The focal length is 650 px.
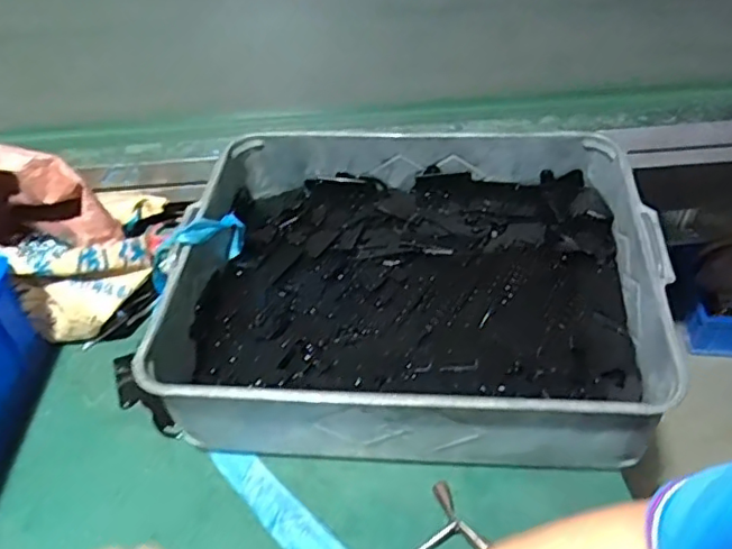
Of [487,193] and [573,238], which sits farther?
[487,193]

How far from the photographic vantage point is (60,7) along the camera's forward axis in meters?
1.290

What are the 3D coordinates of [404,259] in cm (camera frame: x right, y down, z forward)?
(4.7, -1.8, 77.3)

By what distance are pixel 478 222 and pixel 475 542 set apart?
371mm

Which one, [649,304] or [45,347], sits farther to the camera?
[45,347]

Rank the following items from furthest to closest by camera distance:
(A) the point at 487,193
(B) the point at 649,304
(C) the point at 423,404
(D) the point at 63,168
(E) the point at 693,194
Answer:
(E) the point at 693,194
(A) the point at 487,193
(D) the point at 63,168
(B) the point at 649,304
(C) the point at 423,404

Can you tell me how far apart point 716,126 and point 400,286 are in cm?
48.5

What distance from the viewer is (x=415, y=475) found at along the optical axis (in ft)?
2.127

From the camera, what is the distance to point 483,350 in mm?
687

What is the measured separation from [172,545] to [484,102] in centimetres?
66.8

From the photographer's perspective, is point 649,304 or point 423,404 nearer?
point 423,404

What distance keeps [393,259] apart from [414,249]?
0.094 ft

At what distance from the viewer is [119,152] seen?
2.789ft

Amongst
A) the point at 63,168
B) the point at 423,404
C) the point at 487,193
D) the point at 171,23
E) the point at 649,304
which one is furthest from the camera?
the point at 171,23

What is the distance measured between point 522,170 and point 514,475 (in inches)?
14.82

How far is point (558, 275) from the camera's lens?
73.5 cm

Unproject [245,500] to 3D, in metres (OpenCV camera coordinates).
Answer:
(-0.118, 0.220, 0.646)

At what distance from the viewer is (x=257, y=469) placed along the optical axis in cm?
66.5

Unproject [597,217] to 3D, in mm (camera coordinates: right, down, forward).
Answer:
(275, -68, 755)

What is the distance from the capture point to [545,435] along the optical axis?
591 mm

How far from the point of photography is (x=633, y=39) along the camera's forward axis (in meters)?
1.013

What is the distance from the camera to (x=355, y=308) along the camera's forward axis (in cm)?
75.4

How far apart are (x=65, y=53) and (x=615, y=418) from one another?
1.274 meters
